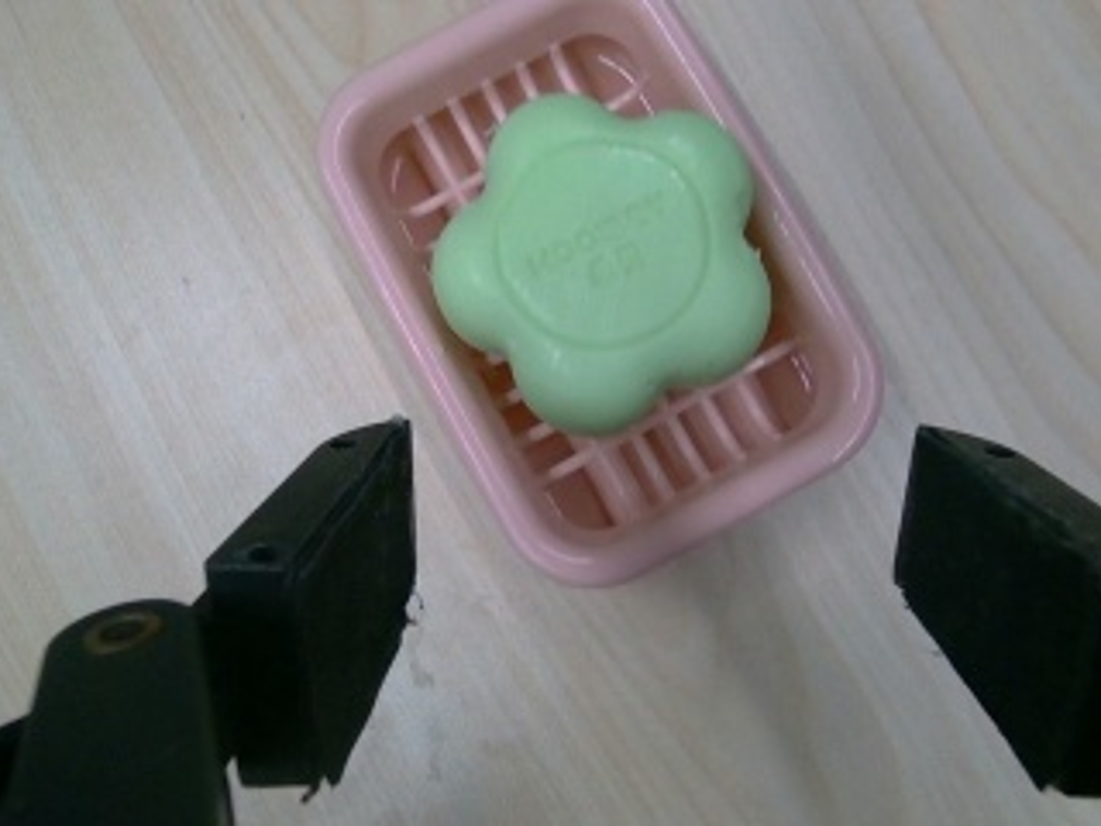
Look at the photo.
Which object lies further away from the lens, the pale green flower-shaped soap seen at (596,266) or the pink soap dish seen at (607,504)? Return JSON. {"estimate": "pink soap dish"}
